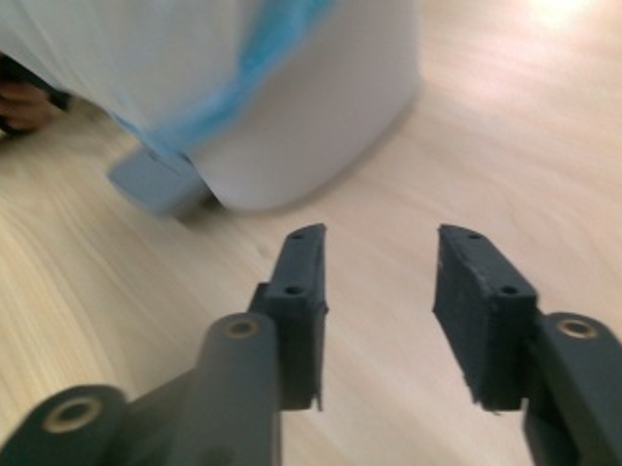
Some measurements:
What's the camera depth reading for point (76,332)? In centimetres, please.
23.5 cm
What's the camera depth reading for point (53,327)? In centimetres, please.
24.2 cm
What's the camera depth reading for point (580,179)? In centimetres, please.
21.5 cm
